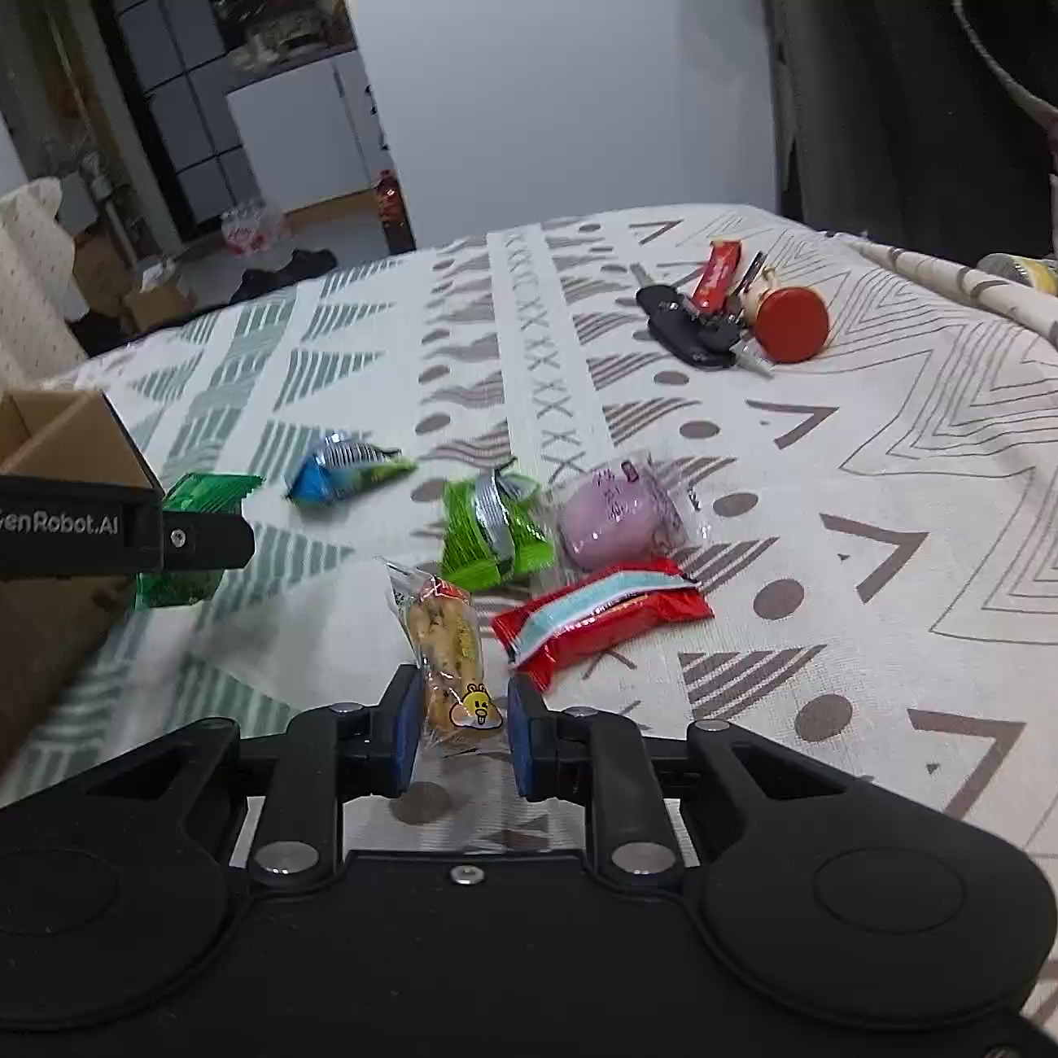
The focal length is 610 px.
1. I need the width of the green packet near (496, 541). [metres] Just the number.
0.03
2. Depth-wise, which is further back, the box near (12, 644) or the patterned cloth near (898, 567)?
box
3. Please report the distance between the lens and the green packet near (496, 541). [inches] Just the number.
8
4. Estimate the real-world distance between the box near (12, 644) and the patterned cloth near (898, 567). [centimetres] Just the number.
36
